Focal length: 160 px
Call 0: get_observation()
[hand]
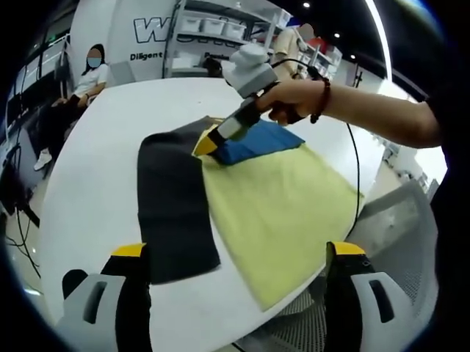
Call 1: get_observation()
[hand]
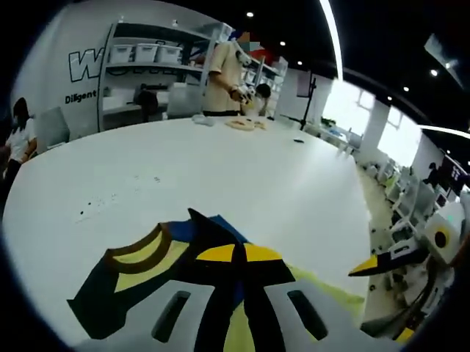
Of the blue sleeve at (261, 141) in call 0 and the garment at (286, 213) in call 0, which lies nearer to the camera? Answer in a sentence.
The garment is closer to the camera.
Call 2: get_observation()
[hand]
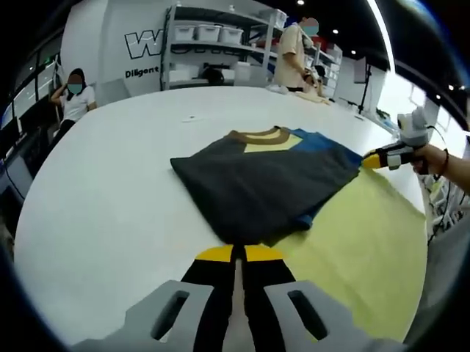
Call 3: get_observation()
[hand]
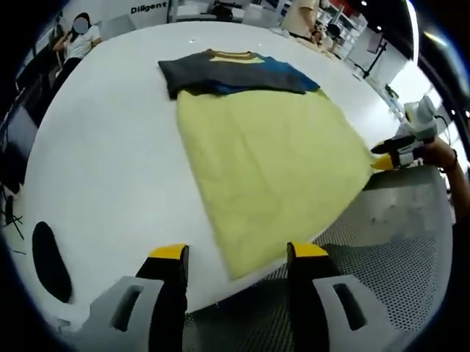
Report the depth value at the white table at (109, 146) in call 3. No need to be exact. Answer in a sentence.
The white table at (109, 146) in call 3 sits about 14 centimetres away.
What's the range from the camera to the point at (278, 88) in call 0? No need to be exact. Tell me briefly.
Somewhere near 19 centimetres.
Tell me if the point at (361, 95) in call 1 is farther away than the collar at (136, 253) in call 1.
Yes.
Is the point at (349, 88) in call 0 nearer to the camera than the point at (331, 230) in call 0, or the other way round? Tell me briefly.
The point at (349, 88) in call 0, I think.
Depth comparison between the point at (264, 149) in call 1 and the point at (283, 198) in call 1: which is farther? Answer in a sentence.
The point at (264, 149) in call 1 is the more distant one.
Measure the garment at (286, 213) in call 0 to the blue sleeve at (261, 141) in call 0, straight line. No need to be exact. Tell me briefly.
Approximately 21 centimetres.
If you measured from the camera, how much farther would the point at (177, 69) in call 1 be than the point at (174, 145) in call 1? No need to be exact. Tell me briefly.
About 143 centimetres.
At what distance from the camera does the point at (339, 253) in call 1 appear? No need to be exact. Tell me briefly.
Maybe 28 centimetres.
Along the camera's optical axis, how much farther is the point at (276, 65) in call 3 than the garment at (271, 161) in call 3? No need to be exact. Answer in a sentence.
The point at (276, 65) in call 3 is 15 centimetres farther back.
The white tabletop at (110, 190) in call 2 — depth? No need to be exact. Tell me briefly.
About 15 centimetres.
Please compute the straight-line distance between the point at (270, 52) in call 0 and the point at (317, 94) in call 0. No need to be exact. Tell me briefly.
About 279 centimetres.
